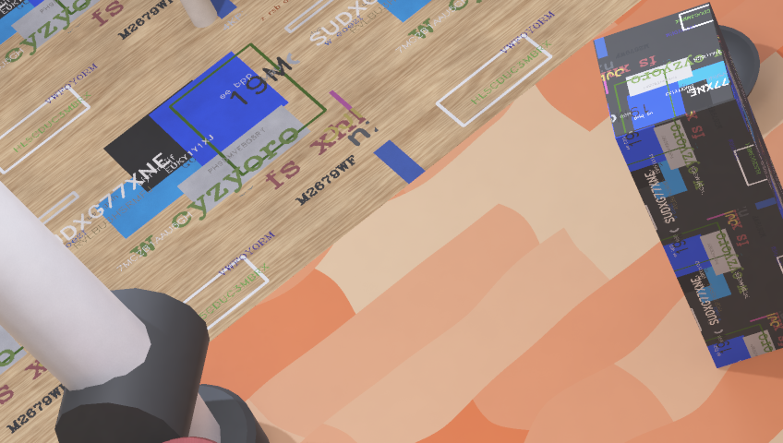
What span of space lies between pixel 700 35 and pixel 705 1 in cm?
31.6

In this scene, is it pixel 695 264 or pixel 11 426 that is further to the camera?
pixel 11 426

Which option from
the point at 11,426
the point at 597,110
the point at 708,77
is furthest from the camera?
the point at 11,426

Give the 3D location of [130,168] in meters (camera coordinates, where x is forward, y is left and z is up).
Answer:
(3.330, 0.268, 0.055)

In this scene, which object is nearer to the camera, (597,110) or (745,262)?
(745,262)

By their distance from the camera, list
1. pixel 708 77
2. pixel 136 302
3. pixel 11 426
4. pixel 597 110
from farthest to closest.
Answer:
pixel 11 426, pixel 597 110, pixel 136 302, pixel 708 77

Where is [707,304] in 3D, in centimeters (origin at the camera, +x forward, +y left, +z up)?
(181.6, -17.7, -4.6)

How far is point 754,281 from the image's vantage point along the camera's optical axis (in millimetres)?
1807

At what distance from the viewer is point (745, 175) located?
174.3 cm

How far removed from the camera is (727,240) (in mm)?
1780

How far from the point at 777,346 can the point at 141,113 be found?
1611 millimetres

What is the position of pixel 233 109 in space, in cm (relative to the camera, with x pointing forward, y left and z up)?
(333.5, 16.3, 11.6)

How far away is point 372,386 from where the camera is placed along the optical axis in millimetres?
1939

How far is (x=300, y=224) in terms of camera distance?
3.197 m

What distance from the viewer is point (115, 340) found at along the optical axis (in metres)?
1.816

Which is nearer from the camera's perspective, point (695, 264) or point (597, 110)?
point (695, 264)

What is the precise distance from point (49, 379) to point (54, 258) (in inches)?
55.64

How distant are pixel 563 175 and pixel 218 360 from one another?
241mm

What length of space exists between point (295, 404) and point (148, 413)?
0.156 m

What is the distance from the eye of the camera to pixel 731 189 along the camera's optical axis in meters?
1.750

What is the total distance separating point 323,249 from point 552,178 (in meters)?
1.182

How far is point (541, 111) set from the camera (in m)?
2.036

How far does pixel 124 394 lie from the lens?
5.963 ft
